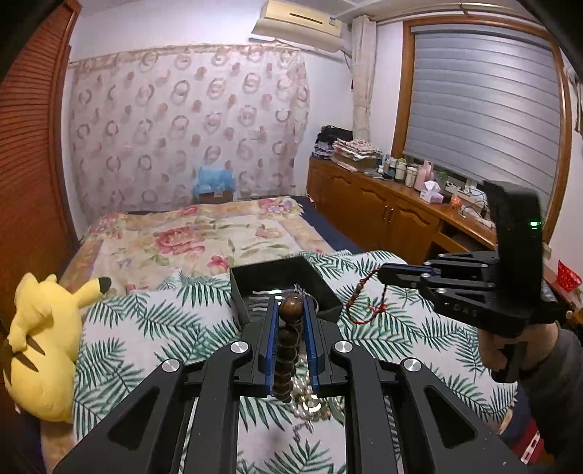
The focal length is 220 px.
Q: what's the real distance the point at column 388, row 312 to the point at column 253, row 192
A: 199.4 centimeters
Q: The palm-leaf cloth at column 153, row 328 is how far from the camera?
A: 27.6 centimeters
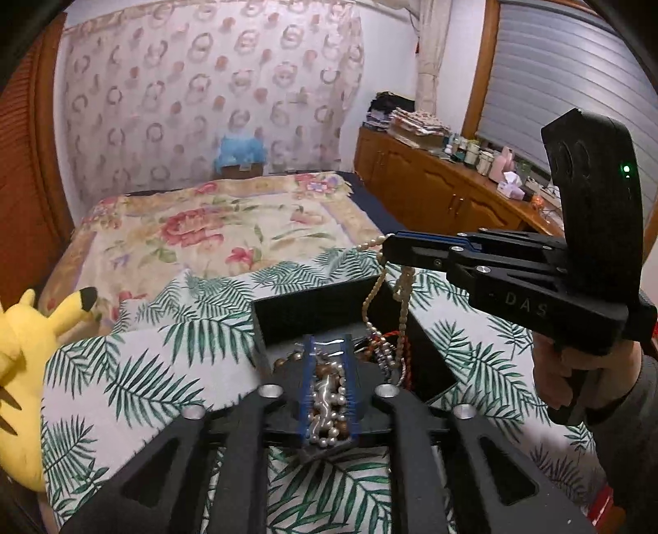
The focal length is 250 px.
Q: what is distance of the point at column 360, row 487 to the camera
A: 14.7 centimeters
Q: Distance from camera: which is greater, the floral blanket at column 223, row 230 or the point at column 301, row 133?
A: the point at column 301, row 133
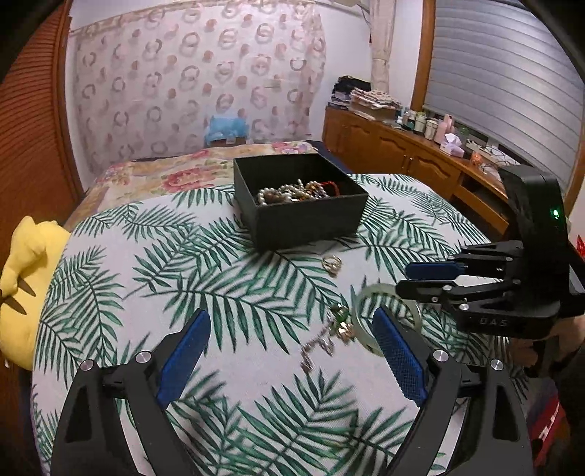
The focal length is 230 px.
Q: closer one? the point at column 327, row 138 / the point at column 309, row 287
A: the point at column 309, row 287
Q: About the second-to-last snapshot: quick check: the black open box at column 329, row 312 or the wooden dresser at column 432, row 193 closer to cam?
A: the black open box
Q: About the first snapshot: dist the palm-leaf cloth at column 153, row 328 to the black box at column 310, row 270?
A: 26.9 centimeters
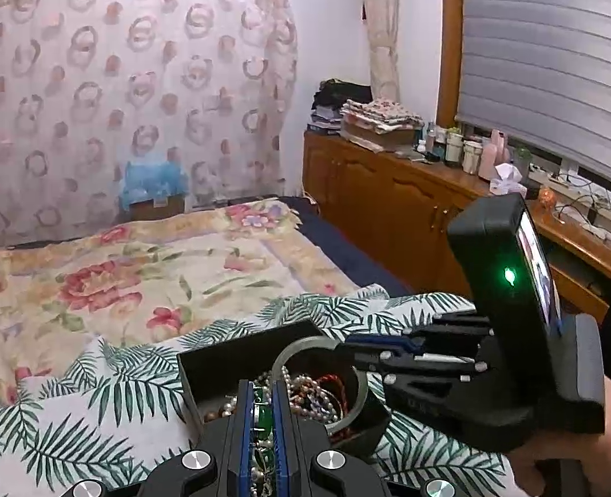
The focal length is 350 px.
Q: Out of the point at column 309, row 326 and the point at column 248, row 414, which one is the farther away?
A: the point at column 309, row 326
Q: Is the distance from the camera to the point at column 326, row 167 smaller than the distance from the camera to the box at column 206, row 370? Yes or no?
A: no
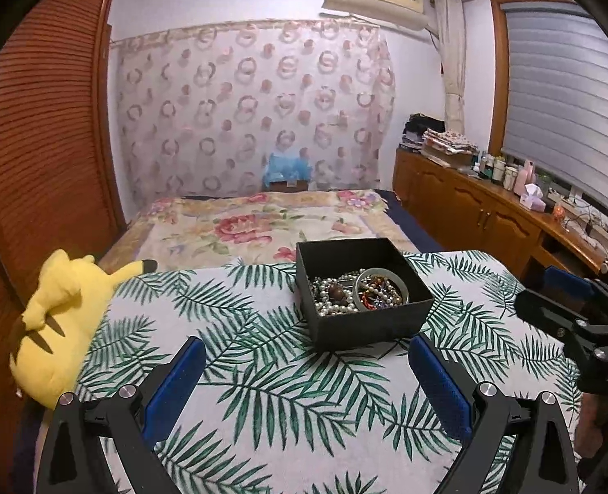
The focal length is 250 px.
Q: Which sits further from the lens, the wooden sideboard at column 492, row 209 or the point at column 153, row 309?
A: the wooden sideboard at column 492, row 209
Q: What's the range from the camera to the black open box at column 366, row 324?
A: 22.9 centimeters
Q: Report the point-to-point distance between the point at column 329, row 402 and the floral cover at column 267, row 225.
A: 98.3 centimeters
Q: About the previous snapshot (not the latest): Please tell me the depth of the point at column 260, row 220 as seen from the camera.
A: 140.0 centimeters
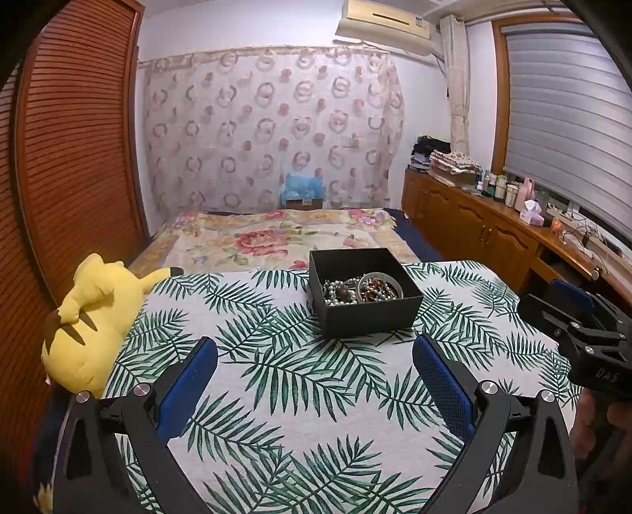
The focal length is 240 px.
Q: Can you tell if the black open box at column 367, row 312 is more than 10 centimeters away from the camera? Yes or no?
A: yes
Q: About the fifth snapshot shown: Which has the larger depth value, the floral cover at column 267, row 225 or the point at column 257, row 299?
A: the floral cover at column 267, row 225
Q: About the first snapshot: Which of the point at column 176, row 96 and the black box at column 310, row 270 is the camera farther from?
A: the point at column 176, row 96
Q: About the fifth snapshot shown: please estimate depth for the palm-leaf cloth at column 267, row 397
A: 19.8 centimeters
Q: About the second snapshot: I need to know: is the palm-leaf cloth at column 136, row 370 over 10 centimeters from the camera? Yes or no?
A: yes
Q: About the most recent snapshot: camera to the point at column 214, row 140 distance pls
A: 172.1 centimeters
